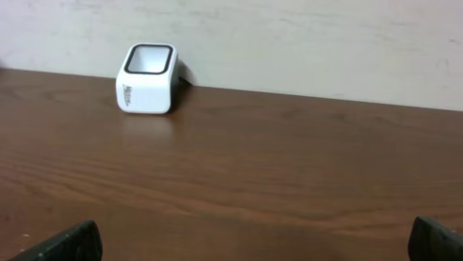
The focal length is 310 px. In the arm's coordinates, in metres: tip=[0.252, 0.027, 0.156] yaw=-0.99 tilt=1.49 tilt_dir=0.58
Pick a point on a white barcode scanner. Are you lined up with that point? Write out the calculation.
White barcode scanner: at (148, 74)
Where the gripper would land, going straight down: below the picture
Error right in the picture ≈ -0.164 m
Error up in the picture ≈ 0.406 m
Picture right, in the arm's axes = (cos(yaw), sin(yaw)) = (cos(-0.99), sin(-0.99)) = (0.549, -0.836)
Picture up, in the arm's axes = (-sin(yaw), cos(yaw)) = (0.836, 0.549)
Move = error right × picture right + error up × picture up = -0.164 × (0.549, -0.836) + 0.406 × (0.836, 0.549) = (0.249, 0.360) m
Goal = tip + move = (0.252, 0.027) + (0.249, 0.360) = (0.501, 0.387) m
Length of the move = √(0.249² + 0.360²) = 0.438 m
Lined up (within 0.02 m)? 0.438 ≥ 0.02, so no
